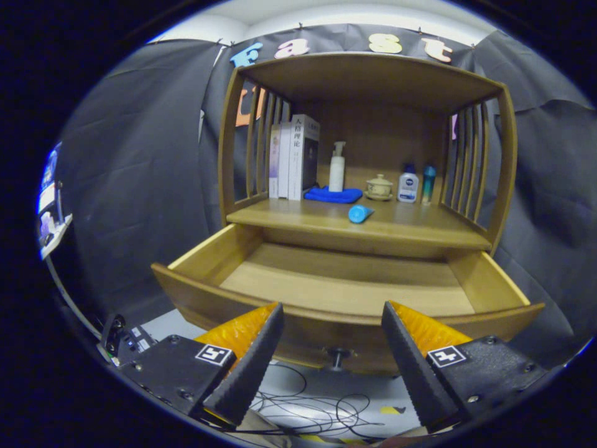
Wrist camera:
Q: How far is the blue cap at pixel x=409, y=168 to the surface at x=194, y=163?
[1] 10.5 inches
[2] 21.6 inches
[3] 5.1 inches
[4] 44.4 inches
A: 4
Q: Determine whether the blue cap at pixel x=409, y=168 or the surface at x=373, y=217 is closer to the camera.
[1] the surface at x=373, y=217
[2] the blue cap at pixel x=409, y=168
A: 1
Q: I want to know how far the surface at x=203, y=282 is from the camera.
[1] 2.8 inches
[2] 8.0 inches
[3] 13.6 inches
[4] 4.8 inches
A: 2
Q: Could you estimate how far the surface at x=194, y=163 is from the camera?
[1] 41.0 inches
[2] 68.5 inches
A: 1
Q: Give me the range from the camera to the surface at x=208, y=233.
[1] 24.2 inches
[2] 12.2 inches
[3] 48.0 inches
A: 3
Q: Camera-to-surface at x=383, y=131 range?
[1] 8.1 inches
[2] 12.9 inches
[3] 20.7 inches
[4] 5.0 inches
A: 3
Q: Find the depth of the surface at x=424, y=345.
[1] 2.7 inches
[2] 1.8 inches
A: 1
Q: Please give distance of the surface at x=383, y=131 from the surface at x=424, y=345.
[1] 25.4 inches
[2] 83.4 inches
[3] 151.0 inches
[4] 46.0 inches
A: 1
